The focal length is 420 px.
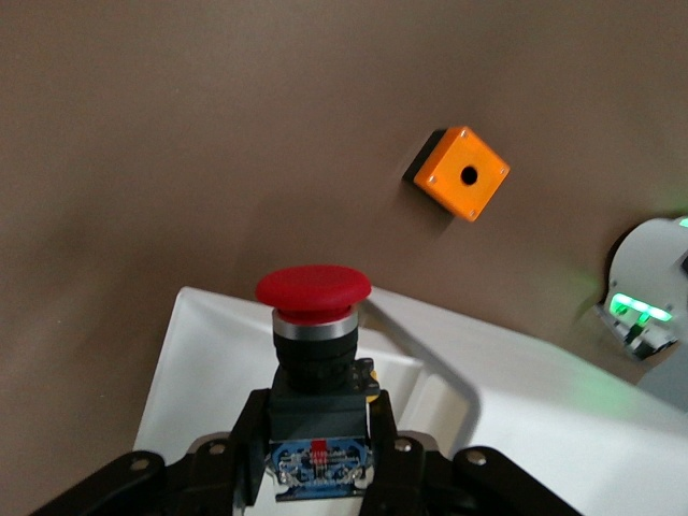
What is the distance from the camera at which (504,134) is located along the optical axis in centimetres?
51.6

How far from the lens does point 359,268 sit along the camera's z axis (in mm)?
507

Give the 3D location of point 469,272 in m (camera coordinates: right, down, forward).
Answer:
(0.164, 0.017, 0.555)

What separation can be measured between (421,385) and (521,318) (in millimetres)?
368

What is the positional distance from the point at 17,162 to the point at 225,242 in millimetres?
199

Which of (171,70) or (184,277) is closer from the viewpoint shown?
(171,70)

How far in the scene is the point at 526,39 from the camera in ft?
1.610

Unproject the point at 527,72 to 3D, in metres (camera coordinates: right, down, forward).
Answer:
(0.220, -0.228, 0.503)

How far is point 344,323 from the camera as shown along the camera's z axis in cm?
13.1

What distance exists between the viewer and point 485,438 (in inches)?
9.28

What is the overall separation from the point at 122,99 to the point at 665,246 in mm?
693

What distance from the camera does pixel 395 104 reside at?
1.531 ft

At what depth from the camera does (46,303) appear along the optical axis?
0.418 m

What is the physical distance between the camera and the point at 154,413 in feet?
1.050

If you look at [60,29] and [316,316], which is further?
[60,29]

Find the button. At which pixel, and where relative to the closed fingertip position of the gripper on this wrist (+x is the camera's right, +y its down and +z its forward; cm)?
[314, 288], offset (0.1, -5.1, -3.6)

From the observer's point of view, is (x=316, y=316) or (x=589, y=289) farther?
(x=589, y=289)

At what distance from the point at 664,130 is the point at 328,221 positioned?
50.6 cm
